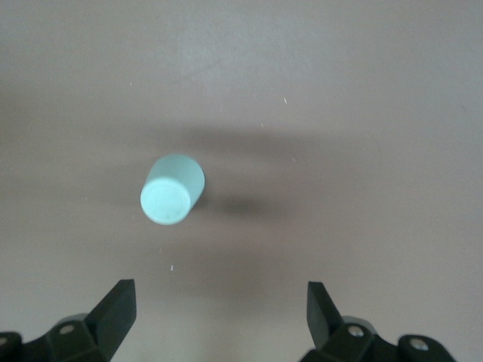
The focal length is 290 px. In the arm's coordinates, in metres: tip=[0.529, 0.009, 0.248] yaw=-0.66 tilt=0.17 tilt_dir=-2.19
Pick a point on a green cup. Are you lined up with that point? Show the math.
Green cup: at (172, 190)
Where the gripper would land: (232, 175)
Error right in the picture ≈ -0.063 m
Error up in the picture ≈ 0.005 m (as if seen from straight overhead; perspective puts the point's pixel below the landing spot)
Picture right, in the arm's axes = (cos(yaw), sin(yaw)) = (cos(-0.66), sin(-0.66)) = (0.790, -0.613)
Picture up, in the arm's axes = (-sin(yaw), cos(yaw)) = (0.613, 0.790)
Move = error right × picture right + error up × picture up = -0.063 × (0.790, -0.613) + 0.005 × (0.613, 0.790) = (-0.047, 0.043) m
New position = tip + move = (0.529, 0.009) + (-0.047, 0.043) = (0.482, 0.052) m
Length of the move = √((-0.047)² + 0.043²) = 0.064 m
Lined up (within 0.02 m)? 0.064 ≥ 0.02, so no
